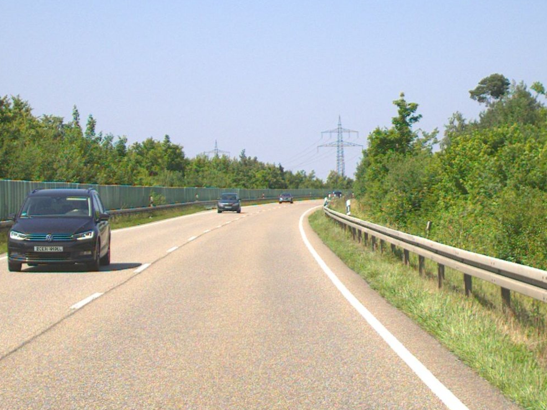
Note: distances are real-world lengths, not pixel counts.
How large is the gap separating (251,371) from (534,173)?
3330 centimetres

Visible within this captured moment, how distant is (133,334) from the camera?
20.3 m

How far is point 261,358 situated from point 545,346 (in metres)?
2.97

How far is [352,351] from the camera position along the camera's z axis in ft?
59.7

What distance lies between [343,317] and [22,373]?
8073mm

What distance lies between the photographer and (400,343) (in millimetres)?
19139

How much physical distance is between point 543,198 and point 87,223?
1057cm

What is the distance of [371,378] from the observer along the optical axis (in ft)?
51.1

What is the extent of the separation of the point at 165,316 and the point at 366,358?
657cm

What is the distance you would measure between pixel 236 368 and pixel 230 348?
7.04 ft

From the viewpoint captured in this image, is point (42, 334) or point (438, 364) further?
point (42, 334)

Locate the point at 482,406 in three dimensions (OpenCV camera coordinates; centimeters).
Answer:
(149, 143, 1353)

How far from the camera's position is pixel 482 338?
18484 mm

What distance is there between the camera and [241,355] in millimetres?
17782

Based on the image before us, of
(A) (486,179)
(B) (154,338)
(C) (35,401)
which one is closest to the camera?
(C) (35,401)

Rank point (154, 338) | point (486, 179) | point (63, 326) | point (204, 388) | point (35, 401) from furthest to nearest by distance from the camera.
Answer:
point (486, 179) → point (63, 326) → point (154, 338) → point (204, 388) → point (35, 401)

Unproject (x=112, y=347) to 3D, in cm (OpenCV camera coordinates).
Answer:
(-158, 140, 1869)

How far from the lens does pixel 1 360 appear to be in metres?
17.0

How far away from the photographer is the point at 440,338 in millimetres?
19732

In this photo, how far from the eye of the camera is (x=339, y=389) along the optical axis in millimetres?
14717

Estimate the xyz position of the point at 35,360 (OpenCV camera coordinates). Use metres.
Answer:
(-2.15, 1.39, 17.11)

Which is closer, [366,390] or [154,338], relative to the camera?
[366,390]

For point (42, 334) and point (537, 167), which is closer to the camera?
point (42, 334)
